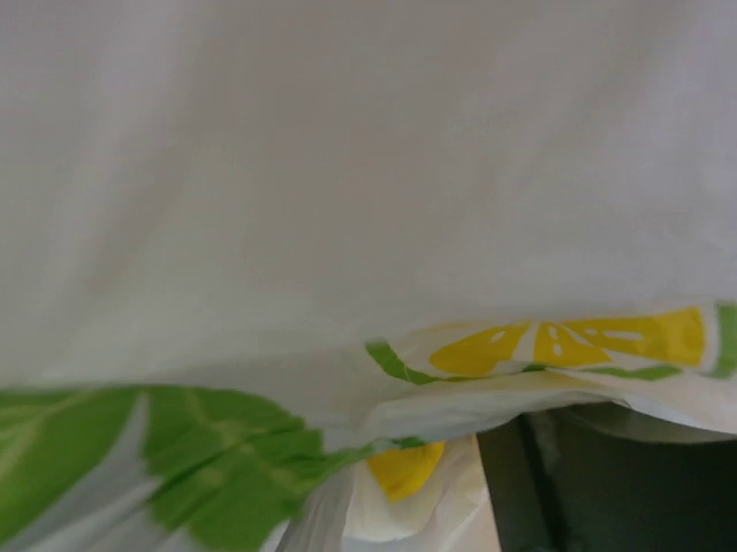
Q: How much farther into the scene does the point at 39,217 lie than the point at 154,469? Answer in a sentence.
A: The distance from the camera to the point at 39,217 minus the distance to the point at 154,469 comes out to 4.2 cm.
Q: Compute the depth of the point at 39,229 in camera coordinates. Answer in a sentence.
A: Along the camera's viewing axis, the point at 39,229 is 11.3 cm out.
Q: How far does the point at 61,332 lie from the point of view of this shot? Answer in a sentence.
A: The image puts the point at 61,332 at a depth of 11.0 cm.
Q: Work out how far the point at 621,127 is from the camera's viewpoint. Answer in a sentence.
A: From the viewpoint of this photo, the point at 621,127 is 12.7 cm away.
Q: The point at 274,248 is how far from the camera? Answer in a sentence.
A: In camera coordinates, the point at 274,248 has a depth of 11.9 cm.
